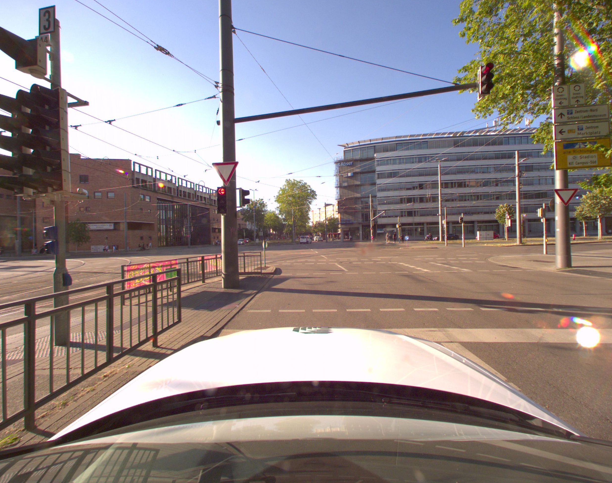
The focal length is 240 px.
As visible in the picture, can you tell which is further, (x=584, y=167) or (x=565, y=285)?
(x=584, y=167)

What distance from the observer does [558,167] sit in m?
9.86

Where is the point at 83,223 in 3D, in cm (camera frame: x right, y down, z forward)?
(-4889, -401, 5343)

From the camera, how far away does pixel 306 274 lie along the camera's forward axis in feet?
33.2

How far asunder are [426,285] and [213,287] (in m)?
6.67

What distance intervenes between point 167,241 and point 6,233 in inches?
1208

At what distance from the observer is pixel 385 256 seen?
17208 mm

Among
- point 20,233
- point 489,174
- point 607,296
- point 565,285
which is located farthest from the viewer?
point 489,174

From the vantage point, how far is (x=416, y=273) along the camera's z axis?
9722mm

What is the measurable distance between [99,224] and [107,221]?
175cm

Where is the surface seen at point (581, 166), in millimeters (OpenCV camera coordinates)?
(11489, -3102, 9738)

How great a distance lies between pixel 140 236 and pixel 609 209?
7812 centimetres

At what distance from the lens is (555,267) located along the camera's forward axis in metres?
10.2

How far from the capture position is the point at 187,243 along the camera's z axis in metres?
68.4

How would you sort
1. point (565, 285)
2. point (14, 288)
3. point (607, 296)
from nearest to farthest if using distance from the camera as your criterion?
point (607, 296) → point (565, 285) → point (14, 288)

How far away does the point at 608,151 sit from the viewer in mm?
9587

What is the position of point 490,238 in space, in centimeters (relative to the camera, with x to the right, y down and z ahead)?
(3106, -56, 3978)

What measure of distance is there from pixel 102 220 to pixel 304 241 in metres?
44.6

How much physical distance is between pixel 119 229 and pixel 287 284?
201 ft

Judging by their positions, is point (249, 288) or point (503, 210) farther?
point (503, 210)

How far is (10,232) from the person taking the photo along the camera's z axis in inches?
2081

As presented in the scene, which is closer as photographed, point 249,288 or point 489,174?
point 249,288

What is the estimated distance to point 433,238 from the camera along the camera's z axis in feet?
159
